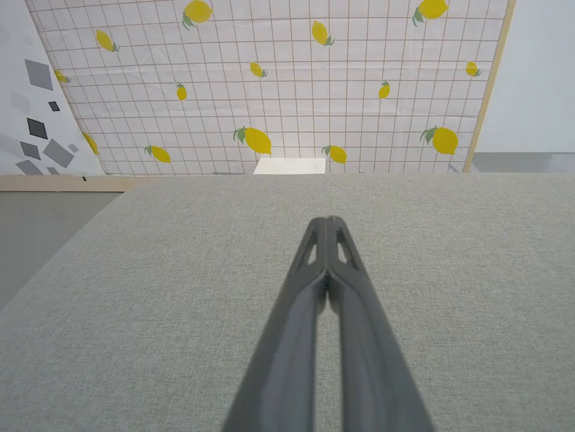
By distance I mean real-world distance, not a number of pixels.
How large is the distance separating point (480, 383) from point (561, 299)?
11.6 cm

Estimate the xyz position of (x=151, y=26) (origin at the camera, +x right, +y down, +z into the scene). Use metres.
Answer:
(-0.362, -0.505, 0.780)

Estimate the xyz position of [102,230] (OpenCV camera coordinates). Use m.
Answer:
(-0.236, 0.018, 0.393)

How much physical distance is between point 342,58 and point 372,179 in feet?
1.674

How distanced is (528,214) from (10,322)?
557 millimetres

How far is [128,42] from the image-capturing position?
0.815 meters

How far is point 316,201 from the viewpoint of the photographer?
0.380m

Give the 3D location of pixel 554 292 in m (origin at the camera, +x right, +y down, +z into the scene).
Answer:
(0.233, 0.068, 0.229)

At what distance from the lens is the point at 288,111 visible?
2.878ft

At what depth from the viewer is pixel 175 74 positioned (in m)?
0.853

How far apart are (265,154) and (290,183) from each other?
1.903 ft

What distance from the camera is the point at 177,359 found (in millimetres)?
232

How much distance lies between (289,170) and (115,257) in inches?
25.14

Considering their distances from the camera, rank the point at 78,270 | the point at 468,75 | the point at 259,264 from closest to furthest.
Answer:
the point at 259,264 → the point at 78,270 → the point at 468,75

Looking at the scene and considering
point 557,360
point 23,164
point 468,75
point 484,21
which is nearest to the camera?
point 557,360

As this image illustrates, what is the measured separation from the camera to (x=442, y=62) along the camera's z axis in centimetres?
73.3

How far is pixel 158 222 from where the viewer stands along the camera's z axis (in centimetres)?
38.4

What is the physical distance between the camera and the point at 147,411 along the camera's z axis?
0.206 m

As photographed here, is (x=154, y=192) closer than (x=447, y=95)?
Yes

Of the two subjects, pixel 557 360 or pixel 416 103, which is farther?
pixel 416 103

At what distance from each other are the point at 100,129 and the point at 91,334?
950 millimetres

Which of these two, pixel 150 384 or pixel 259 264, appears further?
pixel 259 264

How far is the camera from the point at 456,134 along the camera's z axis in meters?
0.844
